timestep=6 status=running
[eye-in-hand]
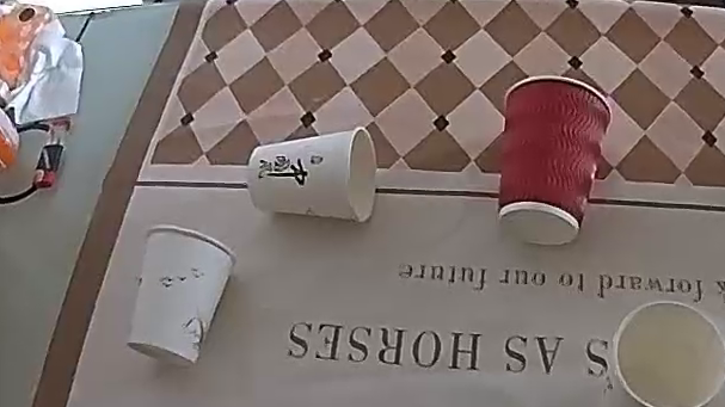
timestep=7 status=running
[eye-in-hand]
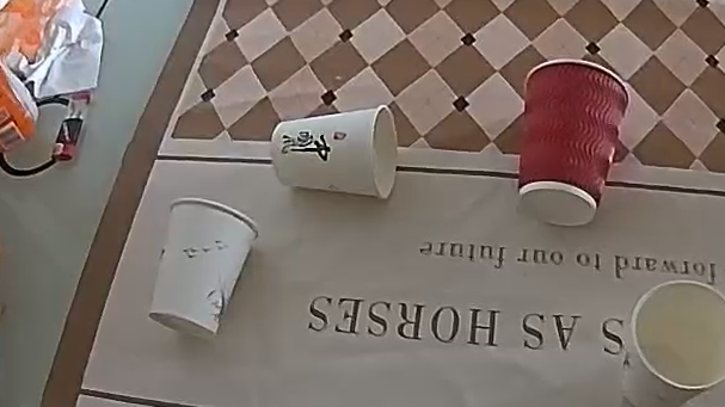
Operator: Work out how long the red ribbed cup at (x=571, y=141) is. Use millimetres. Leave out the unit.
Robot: 131
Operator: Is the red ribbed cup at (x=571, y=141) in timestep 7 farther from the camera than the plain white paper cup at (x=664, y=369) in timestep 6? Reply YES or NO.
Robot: YES.
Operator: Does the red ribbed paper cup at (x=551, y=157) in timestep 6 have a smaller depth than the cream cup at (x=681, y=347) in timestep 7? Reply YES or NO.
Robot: NO.
